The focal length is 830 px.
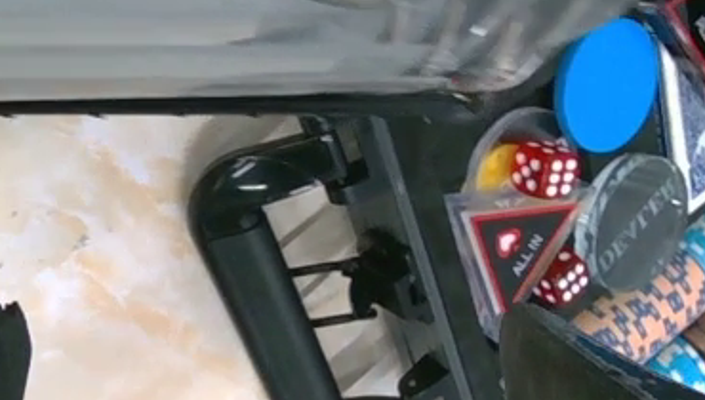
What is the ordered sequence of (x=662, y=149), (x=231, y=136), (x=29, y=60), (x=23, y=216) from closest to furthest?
(x=29, y=60)
(x=23, y=216)
(x=231, y=136)
(x=662, y=149)

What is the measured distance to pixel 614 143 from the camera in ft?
1.066

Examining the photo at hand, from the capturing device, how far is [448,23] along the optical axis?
11.4cm

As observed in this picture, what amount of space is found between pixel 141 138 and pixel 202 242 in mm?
42

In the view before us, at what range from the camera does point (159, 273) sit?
0.294 m

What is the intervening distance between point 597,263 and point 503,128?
7.2cm

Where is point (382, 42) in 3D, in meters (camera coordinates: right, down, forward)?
(0.004, -0.022, 0.115)

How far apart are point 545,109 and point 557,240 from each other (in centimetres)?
5.2

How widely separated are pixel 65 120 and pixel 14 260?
0.049 meters

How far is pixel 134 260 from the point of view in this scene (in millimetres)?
287

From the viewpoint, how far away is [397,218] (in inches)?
11.27

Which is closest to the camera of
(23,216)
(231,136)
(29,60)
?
(29,60)

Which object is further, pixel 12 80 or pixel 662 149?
pixel 662 149

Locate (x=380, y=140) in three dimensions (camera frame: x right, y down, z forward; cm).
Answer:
(0.8, -1.9, 26.8)

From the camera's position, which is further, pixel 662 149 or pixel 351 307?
pixel 662 149

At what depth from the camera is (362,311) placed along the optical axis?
30.4 centimetres

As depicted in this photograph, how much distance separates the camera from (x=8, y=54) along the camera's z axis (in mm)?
99

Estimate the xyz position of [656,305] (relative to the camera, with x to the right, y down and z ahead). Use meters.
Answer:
(0.127, 0.045, 0.356)

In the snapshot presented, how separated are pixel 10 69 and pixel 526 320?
92 mm

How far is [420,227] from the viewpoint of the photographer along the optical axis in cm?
28.9

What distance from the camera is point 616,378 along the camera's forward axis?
10.6 centimetres

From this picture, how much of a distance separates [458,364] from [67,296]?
147 mm

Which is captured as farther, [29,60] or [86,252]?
[86,252]
